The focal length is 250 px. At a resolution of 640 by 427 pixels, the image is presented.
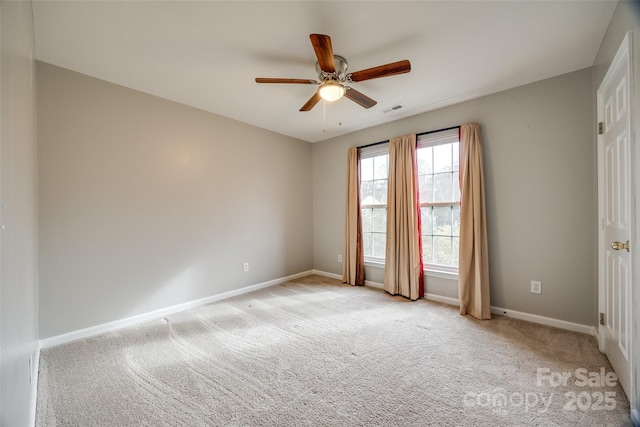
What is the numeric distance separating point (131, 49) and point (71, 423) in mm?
2630

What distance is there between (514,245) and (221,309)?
342cm

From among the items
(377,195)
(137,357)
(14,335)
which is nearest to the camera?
(14,335)

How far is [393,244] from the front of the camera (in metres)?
3.51

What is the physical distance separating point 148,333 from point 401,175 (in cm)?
342

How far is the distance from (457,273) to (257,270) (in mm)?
2777

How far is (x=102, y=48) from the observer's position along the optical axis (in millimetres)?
2014

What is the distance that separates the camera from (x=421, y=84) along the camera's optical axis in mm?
2621

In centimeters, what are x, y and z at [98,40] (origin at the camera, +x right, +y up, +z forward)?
(-173, 135, 193)

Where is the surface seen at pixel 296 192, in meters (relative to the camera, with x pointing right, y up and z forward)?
(-0.42, 0.37, 4.39)

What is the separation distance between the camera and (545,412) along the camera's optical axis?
1.44 metres

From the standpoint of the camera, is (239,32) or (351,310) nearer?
(239,32)

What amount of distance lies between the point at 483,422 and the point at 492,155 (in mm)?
2536

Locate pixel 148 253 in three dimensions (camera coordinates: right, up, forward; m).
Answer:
(-1.90, -0.44, 2.73)

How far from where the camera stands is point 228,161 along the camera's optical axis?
3.45 metres

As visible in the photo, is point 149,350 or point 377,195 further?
point 377,195

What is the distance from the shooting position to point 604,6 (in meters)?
1.65

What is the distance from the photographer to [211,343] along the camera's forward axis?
223cm

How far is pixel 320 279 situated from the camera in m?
4.29

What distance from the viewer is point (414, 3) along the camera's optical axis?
1623mm

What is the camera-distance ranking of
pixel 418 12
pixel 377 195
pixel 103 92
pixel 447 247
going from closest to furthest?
1. pixel 418 12
2. pixel 103 92
3. pixel 447 247
4. pixel 377 195

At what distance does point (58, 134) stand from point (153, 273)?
1561 millimetres

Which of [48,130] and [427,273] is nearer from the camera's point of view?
[48,130]
